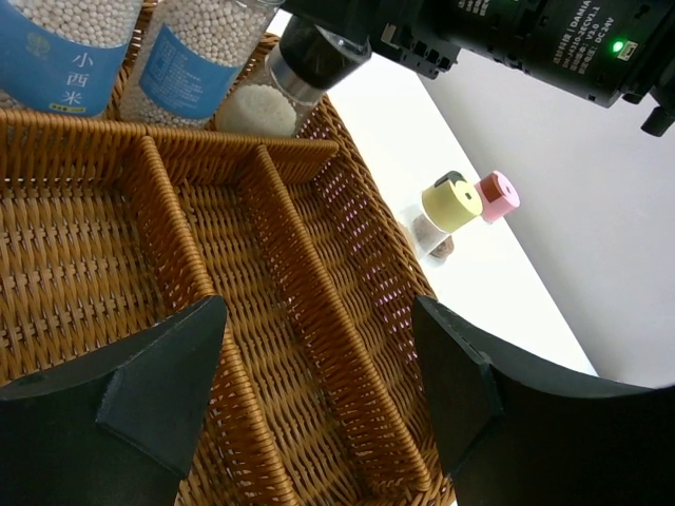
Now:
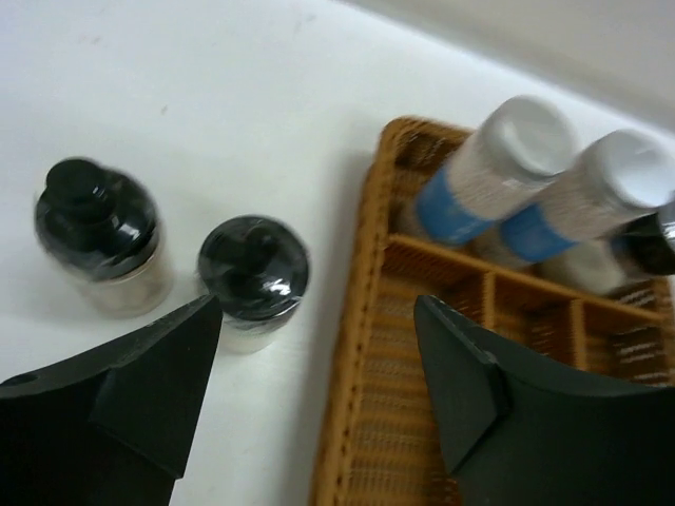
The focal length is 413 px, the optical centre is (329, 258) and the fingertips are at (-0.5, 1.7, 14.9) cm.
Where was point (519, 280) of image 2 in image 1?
[189, 139]
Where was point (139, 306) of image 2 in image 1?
out of view
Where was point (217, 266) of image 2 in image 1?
out of view
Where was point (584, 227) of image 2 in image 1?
[229, 37]
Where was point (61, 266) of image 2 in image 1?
out of view
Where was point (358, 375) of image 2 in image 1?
out of view
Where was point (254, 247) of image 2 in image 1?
out of view
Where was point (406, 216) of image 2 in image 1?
out of view
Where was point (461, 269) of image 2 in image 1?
[110, 143]
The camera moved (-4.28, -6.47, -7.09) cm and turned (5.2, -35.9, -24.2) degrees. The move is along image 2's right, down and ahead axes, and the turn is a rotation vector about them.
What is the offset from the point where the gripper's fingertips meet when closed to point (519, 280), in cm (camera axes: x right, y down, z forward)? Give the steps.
Same point in image 1: (189, 139)
Lens distortion: small
With the camera's turn undone = (189, 139) rotated by (-5.2, 35.9, 24.2) degrees = (504, 185)
Shift in y = 185 - 280 = -95 px
Pixels from centre = 185 - 258 = -73 px
Depth = (focal length × move down - pixels from centre × move ahead) / shift = (413 × (-6.47) - (-73) × (-7.09)) / (-95) = (-2672.11 - 517.57) / (-95) = -3189.68 / (-95) = 33.6 cm
Right of the camera = (x - centre x) × depth / focal length = (519 - 329) × 33.6 / 413 = 15.5 cm
Down from the camera = (y - centre y) × depth / focal length = (280 - 258) × 33.6 / 413 = 1.8 cm
Offset = (right, down, depth) - fingertips = (15.5, 1.8, 33.6) - (-0.5, 1.7, 14.9) = (16.0, 0.1, 18.7) cm
Between the fingers? no
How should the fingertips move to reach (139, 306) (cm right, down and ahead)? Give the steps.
Same point in image 1: out of view, so can't triangulate
Depth by eye ≈ 28.6 cm
Right of the camera = (x - centre x) × depth / focal length = (139 - 329) × 28.6 / 413 = -13.2 cm
Down from the camera = (y - centre y) × depth / focal length = (306 - 258) × 28.6 / 413 = 3.3 cm
Offset = (right, down, depth) - fingertips = (-13.2, 3.3, 28.6) - (-0.5, 1.7, 14.9) = (-12.7, 1.6, 13.7) cm
Between the fingers? no
